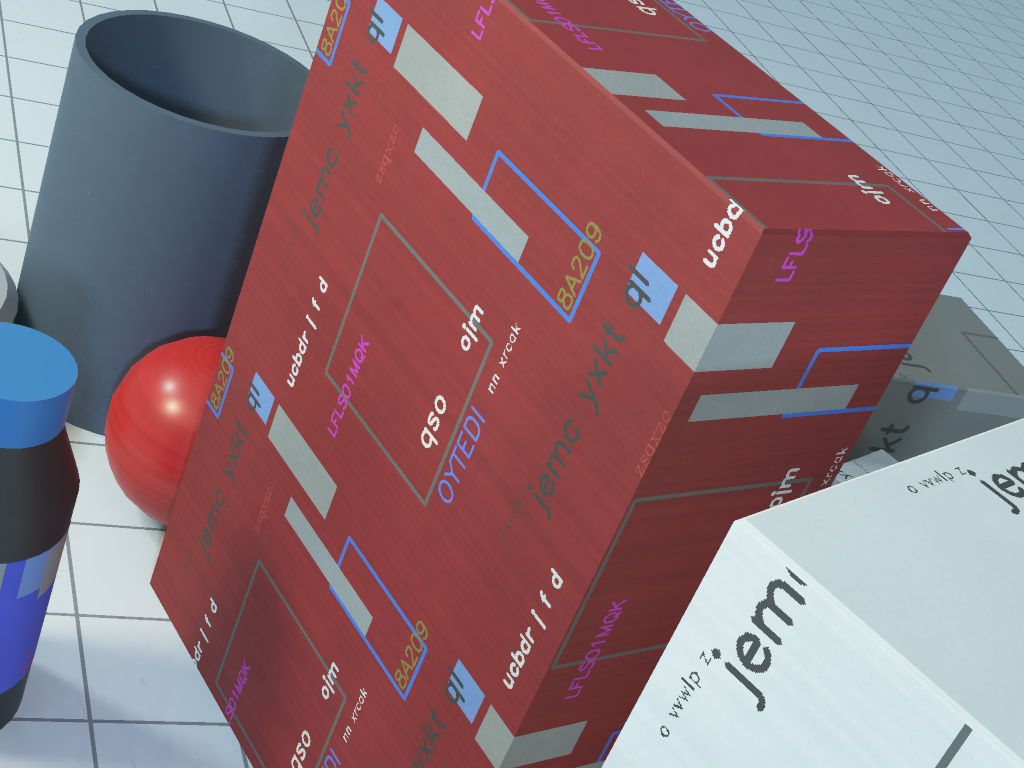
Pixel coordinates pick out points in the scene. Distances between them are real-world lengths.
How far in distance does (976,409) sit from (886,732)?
443mm

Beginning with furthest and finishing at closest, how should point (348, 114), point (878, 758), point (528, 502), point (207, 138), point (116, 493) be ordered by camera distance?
1. point (116, 493)
2. point (207, 138)
3. point (348, 114)
4. point (528, 502)
5. point (878, 758)

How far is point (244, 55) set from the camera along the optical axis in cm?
52.8

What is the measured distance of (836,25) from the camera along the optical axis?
125.1 cm

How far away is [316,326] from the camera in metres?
0.388

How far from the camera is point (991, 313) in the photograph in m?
0.870

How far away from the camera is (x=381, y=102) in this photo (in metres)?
0.362

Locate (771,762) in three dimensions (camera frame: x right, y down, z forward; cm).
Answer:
(3.2, 4.7, 20.2)

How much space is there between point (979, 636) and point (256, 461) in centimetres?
24.9

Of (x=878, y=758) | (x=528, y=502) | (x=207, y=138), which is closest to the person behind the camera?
(x=878, y=758)

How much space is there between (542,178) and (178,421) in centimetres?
17.9

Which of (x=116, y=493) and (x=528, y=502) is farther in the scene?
(x=116, y=493)

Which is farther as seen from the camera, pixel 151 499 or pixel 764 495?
pixel 151 499

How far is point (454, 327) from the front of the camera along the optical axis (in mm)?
344

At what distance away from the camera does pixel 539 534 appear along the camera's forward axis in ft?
1.065

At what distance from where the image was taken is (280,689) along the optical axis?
1.343ft

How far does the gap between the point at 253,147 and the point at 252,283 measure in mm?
73

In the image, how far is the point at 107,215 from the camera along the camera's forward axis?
47.8cm

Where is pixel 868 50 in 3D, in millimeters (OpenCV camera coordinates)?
(268, -251, 1223)

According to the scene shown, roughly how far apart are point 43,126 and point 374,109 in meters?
0.350

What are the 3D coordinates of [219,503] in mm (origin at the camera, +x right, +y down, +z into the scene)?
(-77, 32, 430)

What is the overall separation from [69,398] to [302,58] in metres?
0.494
